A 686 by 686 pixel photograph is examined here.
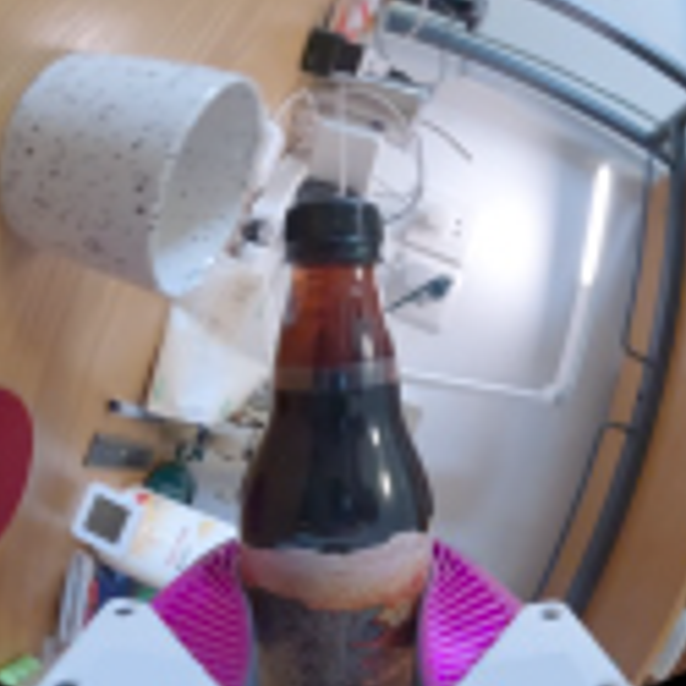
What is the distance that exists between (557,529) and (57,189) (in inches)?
27.07

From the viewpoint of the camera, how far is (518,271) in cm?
62.4

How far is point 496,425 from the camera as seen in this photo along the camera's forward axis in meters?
0.605

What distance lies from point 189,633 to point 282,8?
386mm

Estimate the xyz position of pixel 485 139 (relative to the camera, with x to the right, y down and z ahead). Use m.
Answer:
(0.212, -0.300, 0.643)

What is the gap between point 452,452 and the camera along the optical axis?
0.599 metres

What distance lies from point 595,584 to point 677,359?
0.956 feet

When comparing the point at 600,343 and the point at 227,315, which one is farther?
the point at 600,343

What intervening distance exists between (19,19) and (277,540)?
0.548 ft

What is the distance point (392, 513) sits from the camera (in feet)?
0.324

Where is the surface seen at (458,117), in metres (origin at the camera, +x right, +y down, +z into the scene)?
(0.173, -0.334, 0.644)

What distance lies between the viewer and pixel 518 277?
62.3 cm

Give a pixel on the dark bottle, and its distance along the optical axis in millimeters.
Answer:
[337, 502], 97 millimeters

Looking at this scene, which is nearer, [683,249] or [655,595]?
[655,595]

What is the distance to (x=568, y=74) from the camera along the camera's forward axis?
66.4cm

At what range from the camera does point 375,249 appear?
0.107 metres

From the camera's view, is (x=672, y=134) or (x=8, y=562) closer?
(x=8, y=562)

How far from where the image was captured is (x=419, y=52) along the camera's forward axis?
2.142 ft
